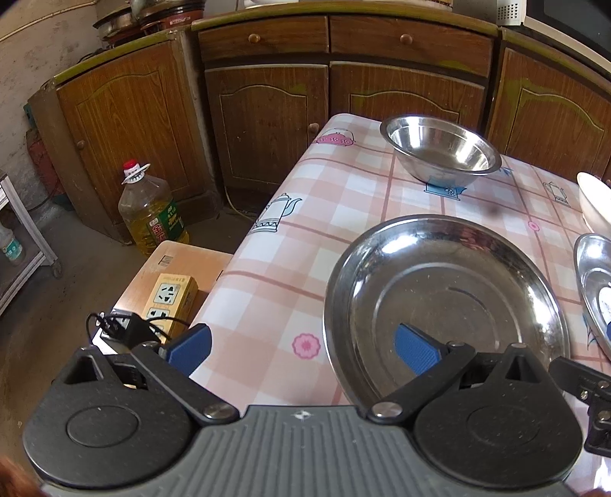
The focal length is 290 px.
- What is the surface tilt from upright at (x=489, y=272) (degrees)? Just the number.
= 58
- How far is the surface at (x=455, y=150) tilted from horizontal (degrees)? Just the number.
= 44
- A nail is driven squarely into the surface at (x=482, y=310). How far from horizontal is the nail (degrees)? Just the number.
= 86
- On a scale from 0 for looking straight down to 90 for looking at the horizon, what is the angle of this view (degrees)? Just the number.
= 44
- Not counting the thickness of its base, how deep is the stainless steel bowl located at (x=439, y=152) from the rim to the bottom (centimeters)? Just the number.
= 3.9
